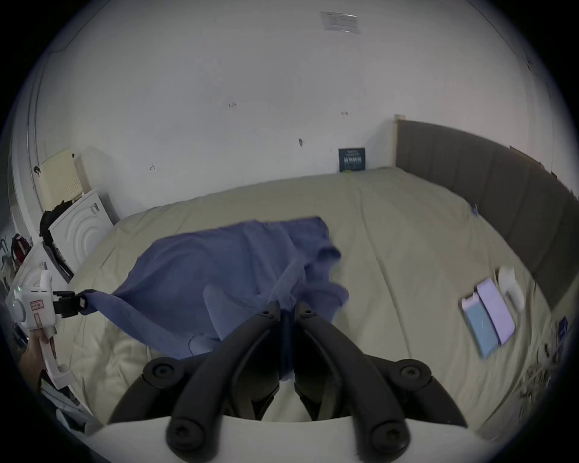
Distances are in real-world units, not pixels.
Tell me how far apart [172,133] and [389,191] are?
1.184 meters

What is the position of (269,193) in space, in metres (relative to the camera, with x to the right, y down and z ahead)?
(-0.088, -0.165, 0.731)

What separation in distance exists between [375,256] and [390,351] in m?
0.210

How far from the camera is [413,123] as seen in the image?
1.988ft

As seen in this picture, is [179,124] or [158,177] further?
[158,177]

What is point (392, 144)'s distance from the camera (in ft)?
2.874

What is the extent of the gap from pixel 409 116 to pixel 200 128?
1.302m

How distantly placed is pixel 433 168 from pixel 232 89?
1.071 metres

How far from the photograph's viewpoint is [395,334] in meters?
0.213

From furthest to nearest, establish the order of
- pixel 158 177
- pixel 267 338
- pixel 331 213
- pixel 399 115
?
pixel 158 177, pixel 399 115, pixel 331 213, pixel 267 338

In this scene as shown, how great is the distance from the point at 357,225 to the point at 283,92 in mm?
797

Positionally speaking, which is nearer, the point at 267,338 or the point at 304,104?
the point at 267,338

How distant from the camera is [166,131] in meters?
0.739

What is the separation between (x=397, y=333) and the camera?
0.700 ft

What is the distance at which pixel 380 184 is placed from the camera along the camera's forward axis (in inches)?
25.97

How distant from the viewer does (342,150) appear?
91.5 cm

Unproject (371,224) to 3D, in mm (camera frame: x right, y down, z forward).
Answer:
(230, -21, 448)

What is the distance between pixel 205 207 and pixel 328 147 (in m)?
0.745

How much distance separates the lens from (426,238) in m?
0.360

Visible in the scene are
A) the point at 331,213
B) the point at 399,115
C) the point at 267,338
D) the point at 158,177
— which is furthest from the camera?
the point at 158,177

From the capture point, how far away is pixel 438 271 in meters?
0.281

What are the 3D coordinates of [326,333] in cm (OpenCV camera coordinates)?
(1.7, 4.8, 7.0)
